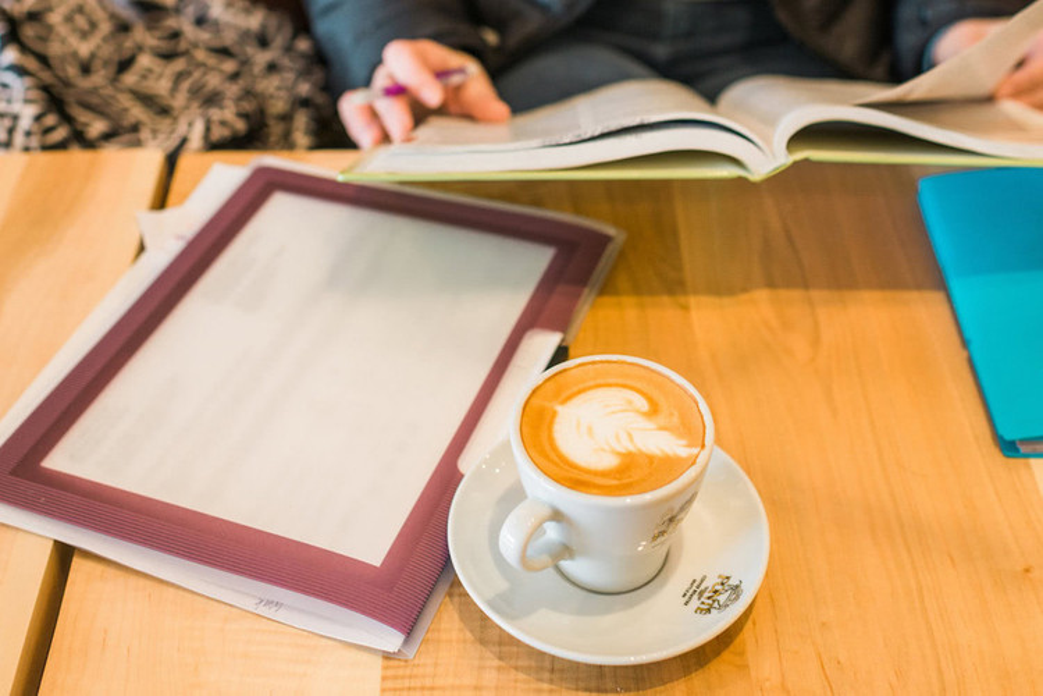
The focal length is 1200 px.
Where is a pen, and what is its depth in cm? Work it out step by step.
Position in the image: (401, 89)
Opposite edges: (349, 99), (473, 71)
Span in pixels = √((473 − 349)² + (99 − 71)²) = 127 px
True span ≈ 8.8 cm
Distance = focal length × true span / span in pixels = 1200 × 8.8 / 127 = 83.1 cm
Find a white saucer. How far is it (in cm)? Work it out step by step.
Position in the image: (633, 615)
Opposite edges: (455, 565), (764, 574)
Span in pixels = √((764 − 455)² + (574 − 565)²) = 309 px
True span ≈ 13.8 cm
Distance = focal length × true span / span in pixels = 1200 × 13.8 / 309 = 53.6 cm
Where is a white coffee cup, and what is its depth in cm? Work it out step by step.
Position in the image: (597, 514)
Opposite edges: (569, 578), (647, 361)
Span in pixels = √((647 − 569)² + (578 − 361)²) = 231 px
True span ≈ 9.8 cm
Distance = focal length × true span / span in pixels = 1200 × 9.8 / 231 = 50.9 cm
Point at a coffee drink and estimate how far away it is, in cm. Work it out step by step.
Position in the image: (612, 428)
Opposite edges: (519, 423), (705, 432)
Span in pixels = √((705 − 519)² + (432 − 423)²) = 186 px
True span ≈ 8.1 cm
Distance = focal length × true span / span in pixels = 1200 × 8.1 / 186 = 52.3 cm
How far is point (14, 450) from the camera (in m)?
0.60
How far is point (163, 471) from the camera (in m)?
0.59
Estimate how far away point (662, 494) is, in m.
0.49
